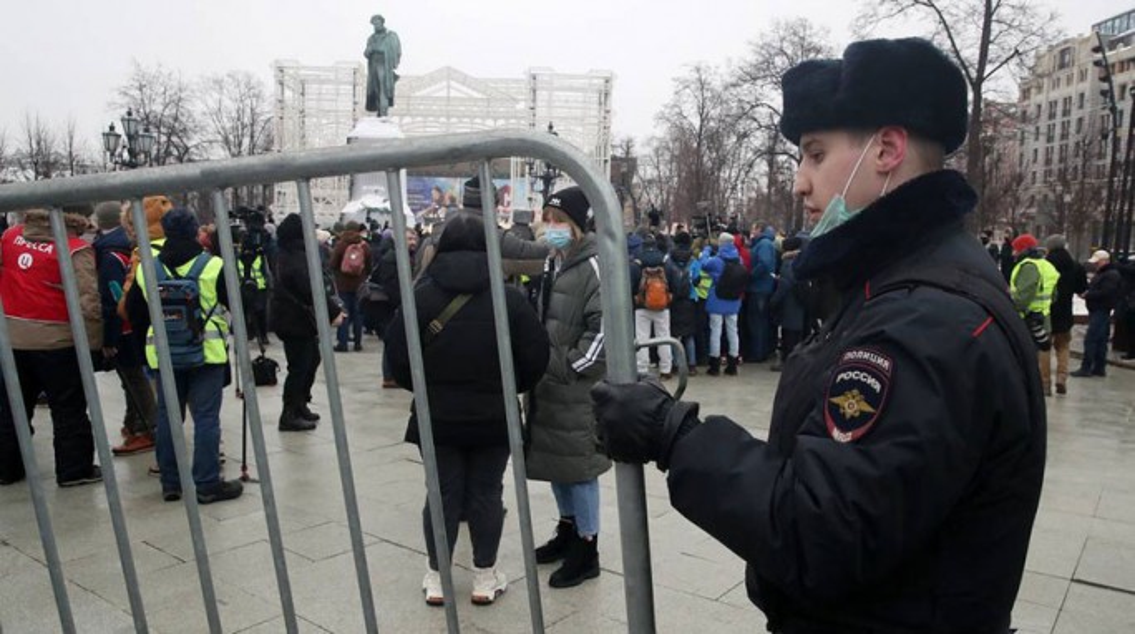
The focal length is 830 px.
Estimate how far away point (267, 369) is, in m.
7.031
